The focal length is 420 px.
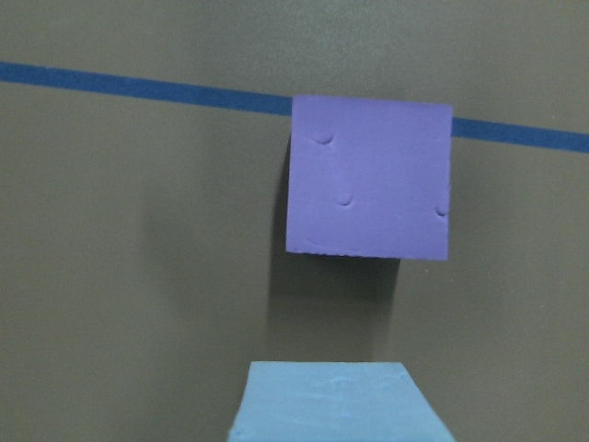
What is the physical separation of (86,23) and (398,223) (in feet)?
0.613

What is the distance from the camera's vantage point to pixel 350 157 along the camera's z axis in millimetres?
160

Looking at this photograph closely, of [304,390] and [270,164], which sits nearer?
[304,390]

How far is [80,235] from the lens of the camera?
21.6 centimetres

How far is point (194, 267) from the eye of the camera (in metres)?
0.218

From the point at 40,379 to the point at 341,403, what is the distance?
16.5 cm

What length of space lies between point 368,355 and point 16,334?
0.180 meters

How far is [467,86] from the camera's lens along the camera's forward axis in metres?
0.222

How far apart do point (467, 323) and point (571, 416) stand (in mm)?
75

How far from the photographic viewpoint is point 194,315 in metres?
0.218

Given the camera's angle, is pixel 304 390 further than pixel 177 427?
No

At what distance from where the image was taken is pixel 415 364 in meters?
0.221

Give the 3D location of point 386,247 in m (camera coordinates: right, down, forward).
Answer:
(0.035, 0.010, 0.160)

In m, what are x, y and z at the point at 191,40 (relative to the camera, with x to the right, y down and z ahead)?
(-0.053, -0.092, 0.218)

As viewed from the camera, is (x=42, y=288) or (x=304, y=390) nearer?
(x=304, y=390)

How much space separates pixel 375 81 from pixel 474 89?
0.172 feet

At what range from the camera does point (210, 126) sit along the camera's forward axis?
0.716 ft

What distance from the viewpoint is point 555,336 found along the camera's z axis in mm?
223

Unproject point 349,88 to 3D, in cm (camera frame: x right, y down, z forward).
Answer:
(2.8, -6.8, 22.0)

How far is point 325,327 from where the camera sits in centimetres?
21.9

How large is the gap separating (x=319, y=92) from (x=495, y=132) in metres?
0.095
